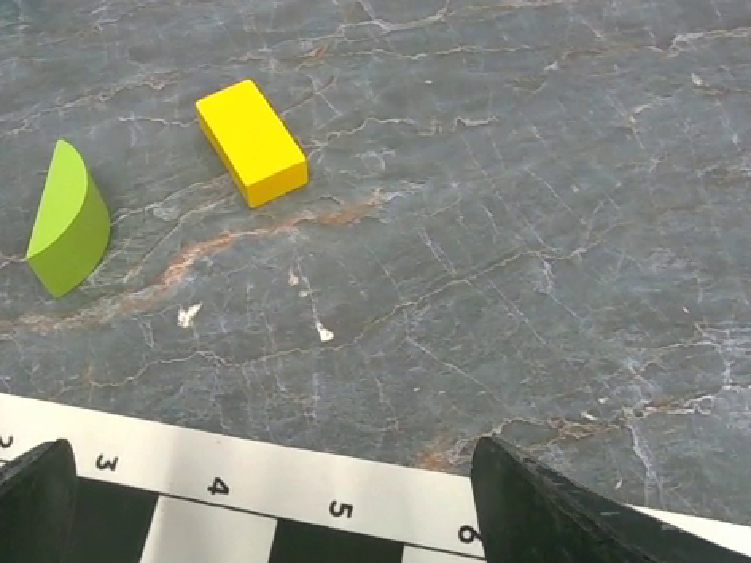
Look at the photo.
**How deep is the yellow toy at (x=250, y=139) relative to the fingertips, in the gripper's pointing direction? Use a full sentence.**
In the gripper's forward direction, the gap from the tips to the yellow toy at (x=250, y=139) measures 148 mm.

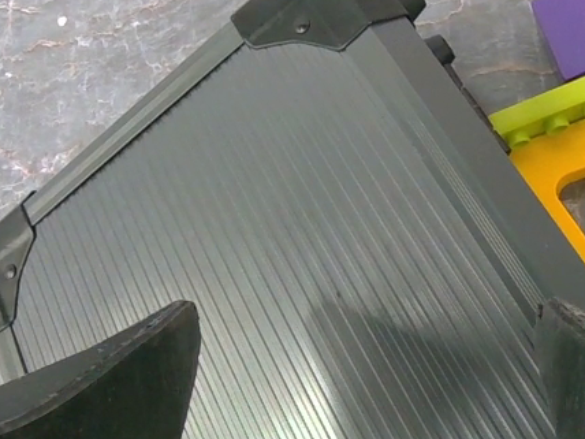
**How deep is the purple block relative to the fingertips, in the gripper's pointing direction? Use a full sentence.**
In the gripper's forward direction, the gap from the tips to the purple block measures 132 mm.

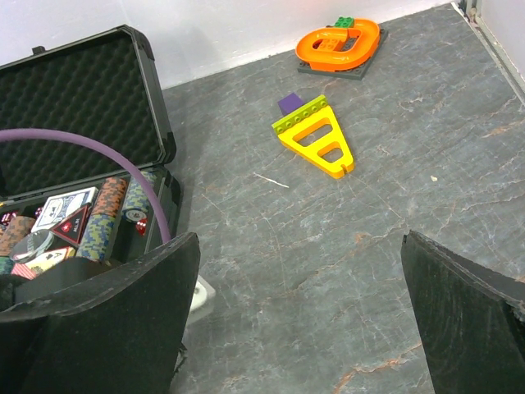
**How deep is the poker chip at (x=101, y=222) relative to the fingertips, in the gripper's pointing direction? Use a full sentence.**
In the gripper's forward direction, the gap from the tips to the poker chip at (x=101, y=222) measures 200 mm.

